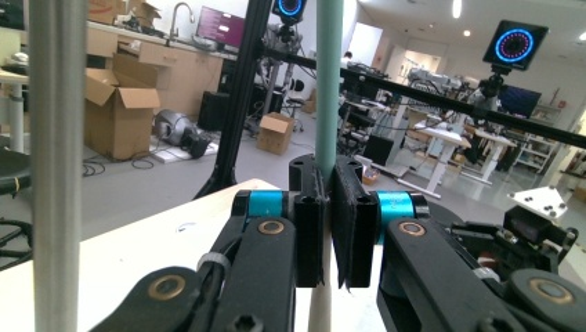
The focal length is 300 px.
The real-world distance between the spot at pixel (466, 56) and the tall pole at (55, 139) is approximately 541.2 centimeters.
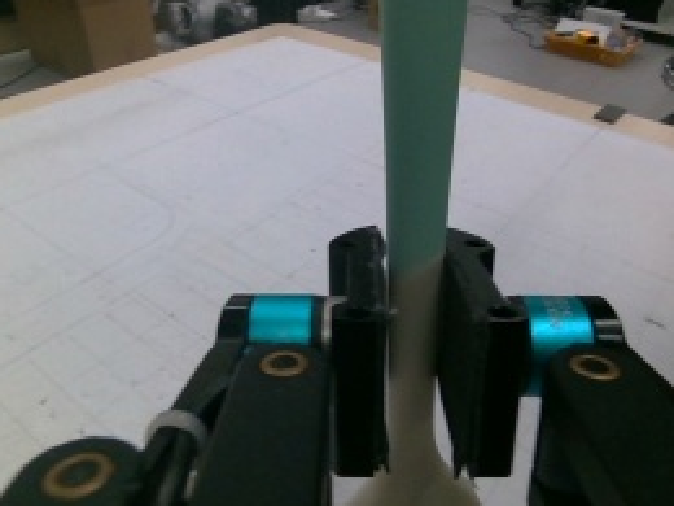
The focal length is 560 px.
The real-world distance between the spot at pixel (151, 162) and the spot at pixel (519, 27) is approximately 302.6 centimeters.
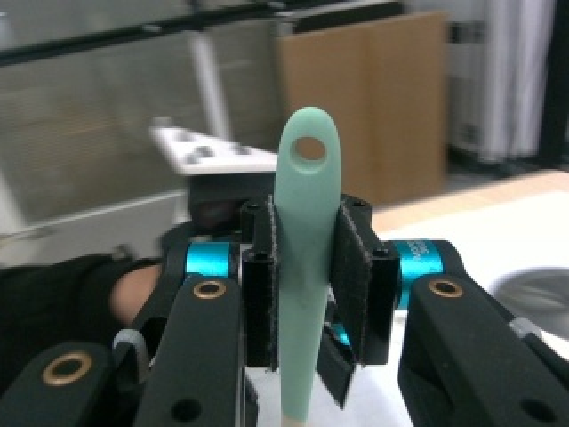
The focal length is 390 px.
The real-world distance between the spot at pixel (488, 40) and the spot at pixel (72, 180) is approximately 248.1 centimeters.
